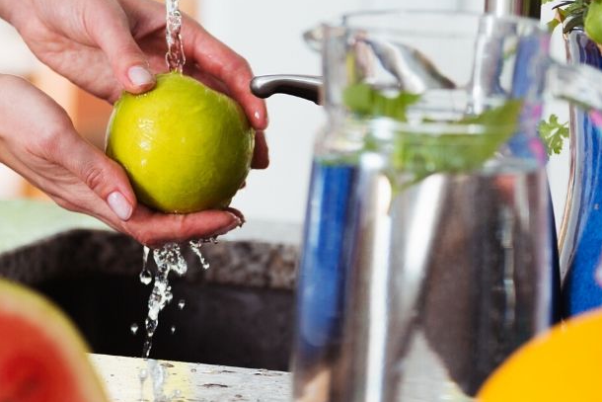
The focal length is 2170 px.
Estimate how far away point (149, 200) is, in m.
1.243
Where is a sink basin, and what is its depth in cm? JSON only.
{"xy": [207, 299], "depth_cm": 156.7}
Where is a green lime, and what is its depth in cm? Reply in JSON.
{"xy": [181, 144], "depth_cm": 120.8}
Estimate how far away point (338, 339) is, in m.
0.875
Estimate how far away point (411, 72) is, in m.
0.858
